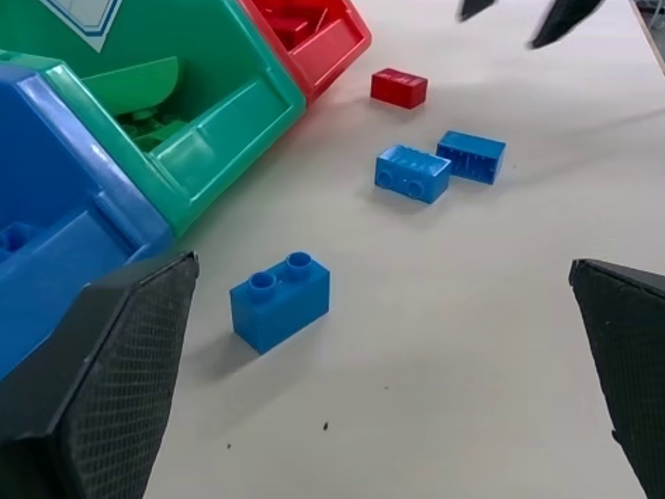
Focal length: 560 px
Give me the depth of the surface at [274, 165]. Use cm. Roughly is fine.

28

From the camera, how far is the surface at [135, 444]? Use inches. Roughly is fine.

3

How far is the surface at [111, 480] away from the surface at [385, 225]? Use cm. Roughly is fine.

19

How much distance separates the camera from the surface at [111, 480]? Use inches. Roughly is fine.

3

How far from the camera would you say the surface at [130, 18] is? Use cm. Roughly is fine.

27

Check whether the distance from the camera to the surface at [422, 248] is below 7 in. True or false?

False

